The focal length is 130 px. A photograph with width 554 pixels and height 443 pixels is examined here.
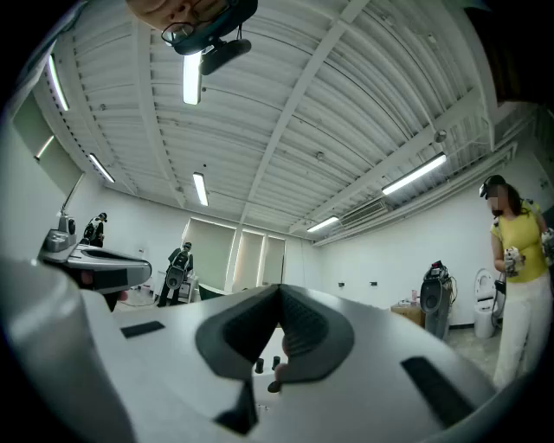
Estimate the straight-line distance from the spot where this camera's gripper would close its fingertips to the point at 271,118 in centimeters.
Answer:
193.5

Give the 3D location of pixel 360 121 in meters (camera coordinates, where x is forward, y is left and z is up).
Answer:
(1.285, -1.042, 1.298)

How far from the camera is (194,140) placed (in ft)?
5.616

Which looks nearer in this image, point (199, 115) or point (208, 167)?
point (199, 115)

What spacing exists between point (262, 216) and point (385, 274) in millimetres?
3845

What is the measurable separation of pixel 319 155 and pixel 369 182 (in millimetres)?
1003

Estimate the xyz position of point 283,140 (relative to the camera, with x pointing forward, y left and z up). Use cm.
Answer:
(173.7, -5.1, 119.1)

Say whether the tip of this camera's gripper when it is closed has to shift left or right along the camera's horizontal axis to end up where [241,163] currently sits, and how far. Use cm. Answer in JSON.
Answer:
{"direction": "left", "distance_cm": 68.2}

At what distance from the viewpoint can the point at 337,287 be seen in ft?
12.985

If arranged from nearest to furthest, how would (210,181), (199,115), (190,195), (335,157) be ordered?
(199,115) < (335,157) < (210,181) < (190,195)

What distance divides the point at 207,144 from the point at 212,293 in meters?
3.223

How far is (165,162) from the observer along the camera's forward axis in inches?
77.77

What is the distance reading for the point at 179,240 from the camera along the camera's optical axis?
11.426 feet

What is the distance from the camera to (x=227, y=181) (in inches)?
105.42

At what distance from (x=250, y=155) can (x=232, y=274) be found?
3494 millimetres

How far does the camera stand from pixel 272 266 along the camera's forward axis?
4527 millimetres

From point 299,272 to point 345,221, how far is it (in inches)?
100.39

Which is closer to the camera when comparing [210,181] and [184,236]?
[210,181]

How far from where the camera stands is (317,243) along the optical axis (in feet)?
16.092

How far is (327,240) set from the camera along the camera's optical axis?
443.1 cm

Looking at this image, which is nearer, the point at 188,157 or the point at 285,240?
the point at 188,157

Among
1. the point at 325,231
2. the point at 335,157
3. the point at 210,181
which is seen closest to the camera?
the point at 335,157

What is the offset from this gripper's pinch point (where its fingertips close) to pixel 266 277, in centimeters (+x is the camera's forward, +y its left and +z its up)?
(420.9, 47.2, -188.2)

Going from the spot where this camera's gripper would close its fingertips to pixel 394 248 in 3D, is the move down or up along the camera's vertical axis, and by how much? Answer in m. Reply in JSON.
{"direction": "down", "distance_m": 0.611}

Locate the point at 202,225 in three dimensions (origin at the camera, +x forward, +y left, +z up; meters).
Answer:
(4.023, 2.588, -0.127)

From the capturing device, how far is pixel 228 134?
1.658 metres

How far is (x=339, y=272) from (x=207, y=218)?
489.2 centimetres
